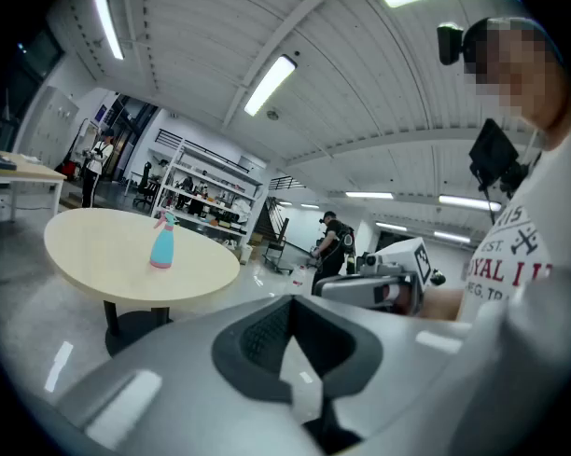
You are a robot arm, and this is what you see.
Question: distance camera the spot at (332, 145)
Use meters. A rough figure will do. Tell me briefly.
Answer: The camera is separated from the spot at (332, 145) by 2.46 meters.

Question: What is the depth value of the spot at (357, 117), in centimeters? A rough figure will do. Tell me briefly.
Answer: The depth of the spot at (357, 117) is 158 centimeters.

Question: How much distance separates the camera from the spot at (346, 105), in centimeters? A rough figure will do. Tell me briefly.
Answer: From where the picture was taken, the spot at (346, 105) is about 147 centimeters away.

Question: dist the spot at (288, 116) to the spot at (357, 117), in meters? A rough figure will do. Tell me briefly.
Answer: The estimated distance from the spot at (357, 117) to the spot at (288, 116) is 1.16 meters.

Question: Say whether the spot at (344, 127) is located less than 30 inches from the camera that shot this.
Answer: nope

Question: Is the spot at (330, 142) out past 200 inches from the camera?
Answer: nope

